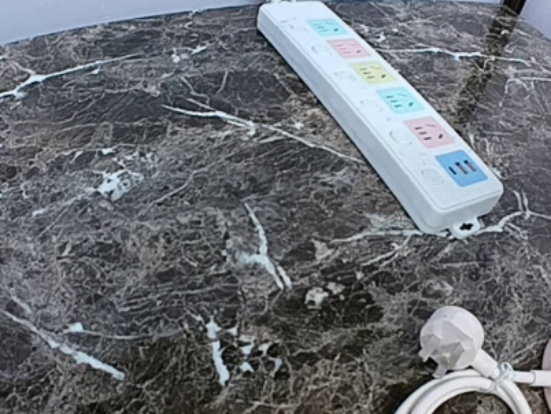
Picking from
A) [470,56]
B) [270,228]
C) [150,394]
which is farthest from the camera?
[470,56]

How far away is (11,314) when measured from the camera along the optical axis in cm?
24.2

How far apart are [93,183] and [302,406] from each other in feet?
0.676

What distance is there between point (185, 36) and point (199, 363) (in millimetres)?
346

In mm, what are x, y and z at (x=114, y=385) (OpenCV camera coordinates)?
(-85, 95, 228)

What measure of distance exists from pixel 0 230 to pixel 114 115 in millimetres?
137

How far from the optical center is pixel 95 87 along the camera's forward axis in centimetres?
38.7

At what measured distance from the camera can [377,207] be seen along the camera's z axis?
0.342 m

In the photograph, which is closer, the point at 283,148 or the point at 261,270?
the point at 261,270

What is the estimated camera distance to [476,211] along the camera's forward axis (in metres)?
0.336

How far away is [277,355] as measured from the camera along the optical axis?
0.256 metres

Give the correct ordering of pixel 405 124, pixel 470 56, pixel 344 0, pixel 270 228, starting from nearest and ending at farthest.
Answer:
pixel 270 228 → pixel 405 124 → pixel 470 56 → pixel 344 0

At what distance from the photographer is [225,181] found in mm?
336

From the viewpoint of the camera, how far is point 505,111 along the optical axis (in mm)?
467

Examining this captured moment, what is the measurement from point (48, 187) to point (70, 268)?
0.241 feet

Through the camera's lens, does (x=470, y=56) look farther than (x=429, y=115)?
Yes

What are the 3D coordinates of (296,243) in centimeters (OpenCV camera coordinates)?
(1.4, 2.4, 31.0)

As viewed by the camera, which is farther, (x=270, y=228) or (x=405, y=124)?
(x=405, y=124)

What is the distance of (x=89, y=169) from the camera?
1.065 ft

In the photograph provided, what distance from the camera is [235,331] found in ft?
0.859

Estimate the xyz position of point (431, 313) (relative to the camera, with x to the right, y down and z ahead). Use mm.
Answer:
(101, 68, 289)

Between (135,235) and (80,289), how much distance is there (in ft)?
0.171

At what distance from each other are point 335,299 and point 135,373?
0.418 feet
